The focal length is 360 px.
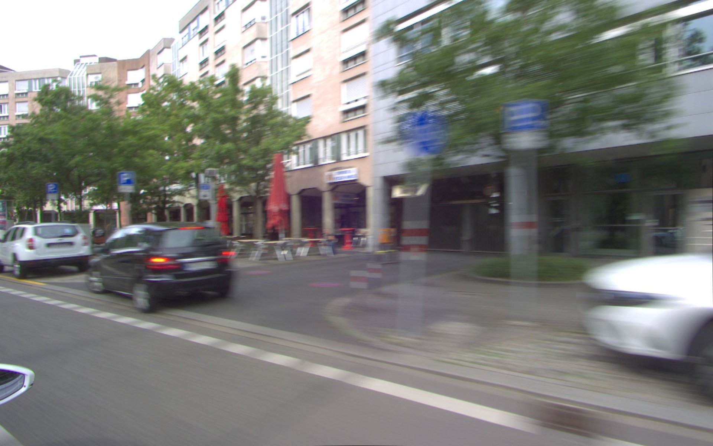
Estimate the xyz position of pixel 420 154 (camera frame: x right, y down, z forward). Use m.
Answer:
(0.83, -0.94, 4.76)

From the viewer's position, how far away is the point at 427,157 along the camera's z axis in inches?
190

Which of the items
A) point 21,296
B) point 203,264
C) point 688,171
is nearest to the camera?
point 203,264

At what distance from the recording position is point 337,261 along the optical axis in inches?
588

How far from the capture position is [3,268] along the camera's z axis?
41.0 ft

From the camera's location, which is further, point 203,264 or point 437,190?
point 437,190

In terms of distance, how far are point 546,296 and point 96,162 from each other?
65.9 feet

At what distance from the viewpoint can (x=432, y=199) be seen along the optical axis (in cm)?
2188

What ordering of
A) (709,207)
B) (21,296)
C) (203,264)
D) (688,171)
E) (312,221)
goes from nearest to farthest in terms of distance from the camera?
(203,264) → (21,296) → (709,207) → (688,171) → (312,221)

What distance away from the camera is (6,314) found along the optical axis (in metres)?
6.44

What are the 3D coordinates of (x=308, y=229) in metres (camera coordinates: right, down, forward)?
(-3.00, -0.02, 22.32)

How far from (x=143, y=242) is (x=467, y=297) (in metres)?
6.49

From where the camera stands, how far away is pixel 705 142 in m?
10.8

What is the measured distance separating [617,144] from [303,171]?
16352 mm

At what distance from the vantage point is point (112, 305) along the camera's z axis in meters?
7.32

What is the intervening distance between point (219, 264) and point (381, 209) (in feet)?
39.0

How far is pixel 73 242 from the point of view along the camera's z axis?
11557 millimetres

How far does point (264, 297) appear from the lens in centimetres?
781

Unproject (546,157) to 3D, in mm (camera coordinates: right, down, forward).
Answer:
(5924, -2180, 11382)

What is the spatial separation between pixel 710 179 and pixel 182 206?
128 feet

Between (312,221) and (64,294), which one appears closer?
(64,294)

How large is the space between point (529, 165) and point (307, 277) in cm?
676
